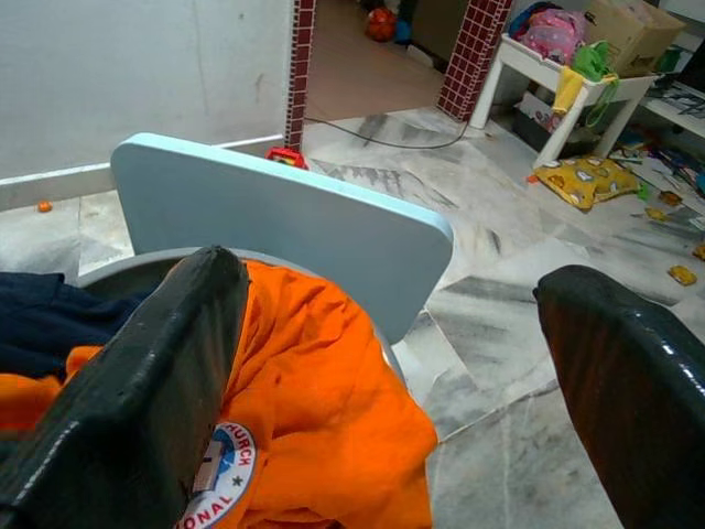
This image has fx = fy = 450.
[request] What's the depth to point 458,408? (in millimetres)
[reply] 1013 millimetres
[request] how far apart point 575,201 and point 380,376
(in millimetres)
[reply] 1613 millimetres
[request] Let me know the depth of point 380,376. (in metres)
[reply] 0.313 metres
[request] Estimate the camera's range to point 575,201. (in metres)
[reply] 1.665 metres
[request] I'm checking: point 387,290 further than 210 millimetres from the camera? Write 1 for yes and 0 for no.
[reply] 1
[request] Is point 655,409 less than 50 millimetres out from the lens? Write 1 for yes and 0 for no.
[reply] 0
